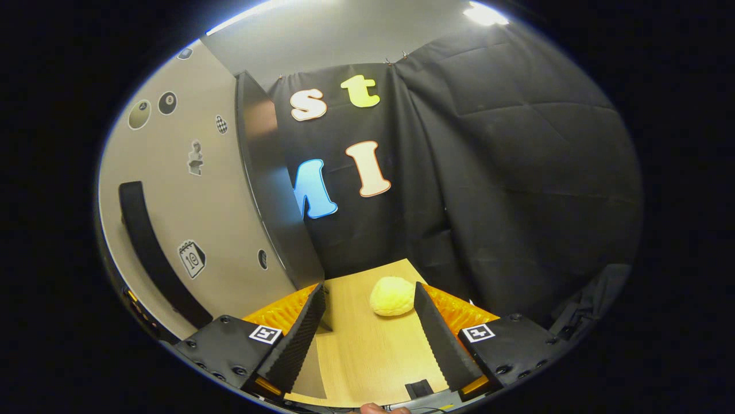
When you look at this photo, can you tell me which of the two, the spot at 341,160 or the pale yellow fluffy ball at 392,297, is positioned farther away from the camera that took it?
Of the spot at 341,160 and the pale yellow fluffy ball at 392,297, the more remote from the camera is the spot at 341,160.
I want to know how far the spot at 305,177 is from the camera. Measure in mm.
The camera's distance to the spot at 305,177 comes out to 780 millimeters.
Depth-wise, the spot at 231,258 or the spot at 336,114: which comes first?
Of the two, the spot at 231,258 and the spot at 336,114, the one nearest the camera is the spot at 231,258.
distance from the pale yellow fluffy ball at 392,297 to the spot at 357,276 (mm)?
Measured point to point, the pale yellow fluffy ball at 392,297 and the spot at 357,276 are 342 millimeters apart.
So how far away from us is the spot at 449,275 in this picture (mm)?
Along the camera's viewing axis, the spot at 449,275 is 883 millimeters out.
